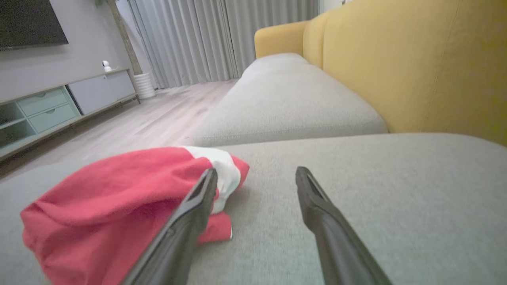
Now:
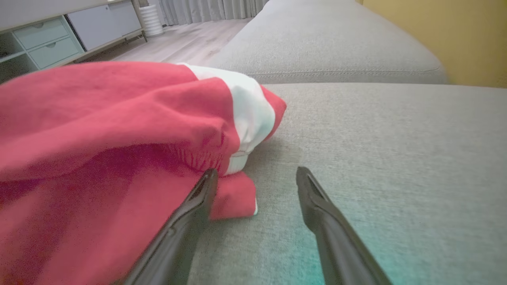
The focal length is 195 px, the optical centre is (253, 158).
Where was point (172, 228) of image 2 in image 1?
on the gripper
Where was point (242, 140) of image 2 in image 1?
[220, 191]
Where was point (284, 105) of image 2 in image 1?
[248, 166]
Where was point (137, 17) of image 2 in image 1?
[132, 83]
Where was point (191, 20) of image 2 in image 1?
[180, 83]
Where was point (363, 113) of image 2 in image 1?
[306, 164]
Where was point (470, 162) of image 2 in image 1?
[370, 192]
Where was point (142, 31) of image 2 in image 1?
[136, 95]
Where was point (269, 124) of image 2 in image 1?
[237, 180]
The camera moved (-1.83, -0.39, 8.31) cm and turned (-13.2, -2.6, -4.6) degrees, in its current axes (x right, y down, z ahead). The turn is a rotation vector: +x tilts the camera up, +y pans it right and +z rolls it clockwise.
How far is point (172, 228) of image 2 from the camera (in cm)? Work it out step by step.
In image 1: it moves with the camera, so can't triangulate
Estimated depth ≈ 7.1 cm
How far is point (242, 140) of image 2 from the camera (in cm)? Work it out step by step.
In image 1: (220, 191)
Lens distortion: small
Corrected for the turn = (220, 191) rotated by (13.2, 2.6, 4.6) degrees = (229, 143)
Disparity in x = 229 - 242 = -13 px
Pixels from centre = 229 - 253 = -24 px
Depth = (focal length · move right - pixels from centre · move ahead) / disparity = (195 · (-1.83) - (-24) · 8.31) / (-13) = (-356.85 - (-199.44)) / (-13) = -157.41 / (-13) = 12.1 cm
